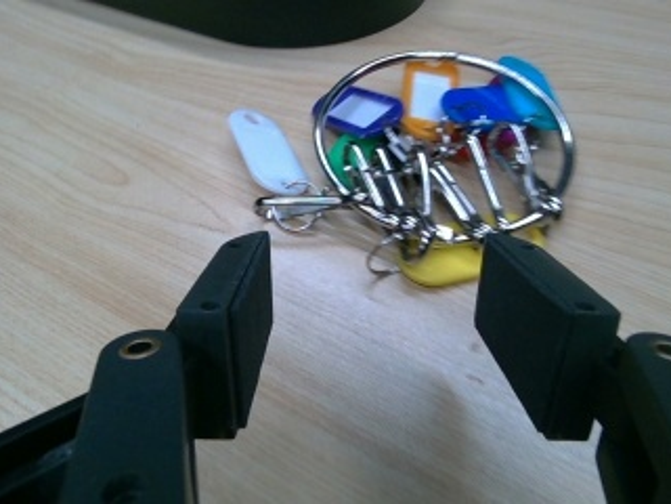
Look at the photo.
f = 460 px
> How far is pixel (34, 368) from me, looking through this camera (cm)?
12.8 centimetres
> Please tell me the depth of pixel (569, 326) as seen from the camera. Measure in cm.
6.9 centimetres
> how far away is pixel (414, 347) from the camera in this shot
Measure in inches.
5.0 inches
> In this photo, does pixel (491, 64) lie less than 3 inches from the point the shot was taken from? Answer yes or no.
No
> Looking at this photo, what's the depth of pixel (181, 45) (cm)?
22.4 centimetres
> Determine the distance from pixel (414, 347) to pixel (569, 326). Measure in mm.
62 millimetres
